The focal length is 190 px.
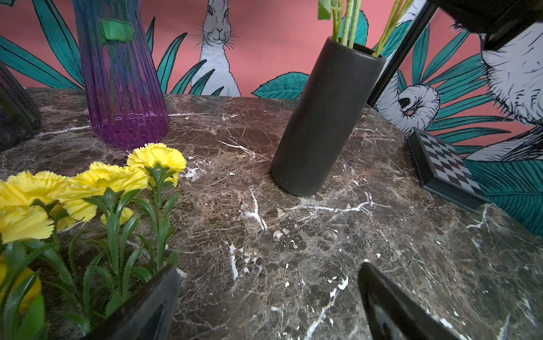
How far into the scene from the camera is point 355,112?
24.2 cm

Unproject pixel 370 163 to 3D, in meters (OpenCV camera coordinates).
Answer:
(0.258, -0.004, 0.474)

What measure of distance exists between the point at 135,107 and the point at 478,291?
1.909 feet

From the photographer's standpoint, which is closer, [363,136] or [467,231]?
[467,231]

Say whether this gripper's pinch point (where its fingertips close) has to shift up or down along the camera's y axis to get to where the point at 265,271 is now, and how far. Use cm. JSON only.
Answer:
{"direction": "down", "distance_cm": 7.2}

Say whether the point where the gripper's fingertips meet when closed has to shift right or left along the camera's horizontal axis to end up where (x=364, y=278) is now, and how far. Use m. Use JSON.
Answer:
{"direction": "right", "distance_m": 0.046}

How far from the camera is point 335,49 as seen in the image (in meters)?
0.21

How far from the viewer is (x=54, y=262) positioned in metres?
0.17

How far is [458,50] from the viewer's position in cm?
58.5

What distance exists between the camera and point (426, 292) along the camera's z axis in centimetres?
27.2

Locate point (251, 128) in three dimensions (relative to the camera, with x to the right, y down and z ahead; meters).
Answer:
(-0.034, -0.077, 0.436)

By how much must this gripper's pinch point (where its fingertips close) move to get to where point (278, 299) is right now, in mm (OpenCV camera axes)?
(13, 94, 122)

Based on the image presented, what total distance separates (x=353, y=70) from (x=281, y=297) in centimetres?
25.2

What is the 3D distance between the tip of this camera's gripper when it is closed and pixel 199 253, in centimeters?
16.3

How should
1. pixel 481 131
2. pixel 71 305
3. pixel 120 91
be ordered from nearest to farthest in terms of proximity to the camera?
pixel 71 305 < pixel 120 91 < pixel 481 131

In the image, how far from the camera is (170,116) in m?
0.39

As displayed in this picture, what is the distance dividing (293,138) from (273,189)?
9.4cm

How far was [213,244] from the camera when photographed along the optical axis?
24.0cm

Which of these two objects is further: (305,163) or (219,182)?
(219,182)

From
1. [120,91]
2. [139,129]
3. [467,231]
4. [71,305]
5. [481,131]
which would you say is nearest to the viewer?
[71,305]

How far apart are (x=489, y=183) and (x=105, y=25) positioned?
922 mm

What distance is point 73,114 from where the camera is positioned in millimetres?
322

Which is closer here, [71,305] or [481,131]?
[71,305]

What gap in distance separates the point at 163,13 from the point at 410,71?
806mm

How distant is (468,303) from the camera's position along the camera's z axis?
277 millimetres

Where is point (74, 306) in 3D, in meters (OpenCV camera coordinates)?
(-0.161, 0.111, 0.159)

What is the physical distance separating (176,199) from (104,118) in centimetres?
14.3
